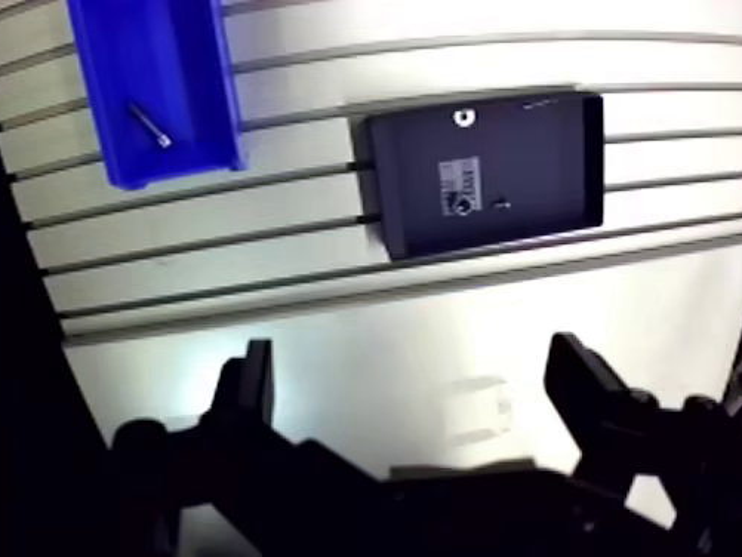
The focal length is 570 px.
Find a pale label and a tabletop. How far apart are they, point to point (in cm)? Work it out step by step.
Pale label: pixel (456, 185), depth ~ 48.5 cm
Tabletop: pixel (208, 222), depth ~ 50.0 cm
Difference across the image ~ 22.2 cm
Depth difference = 50.0 - 48.5 = 1.5 cm
Total distance = sqrt(difference across the image**2 + depth difference**2) = sqrt(22.2**2 + 1.5**2) = 22.3 cm
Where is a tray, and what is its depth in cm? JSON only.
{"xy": [548, 165], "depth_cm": 47.7}
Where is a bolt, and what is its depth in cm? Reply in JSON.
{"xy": [147, 126], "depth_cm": 44.7}
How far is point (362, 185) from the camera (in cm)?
49.0
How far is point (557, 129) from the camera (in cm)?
46.2
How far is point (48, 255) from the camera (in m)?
0.506
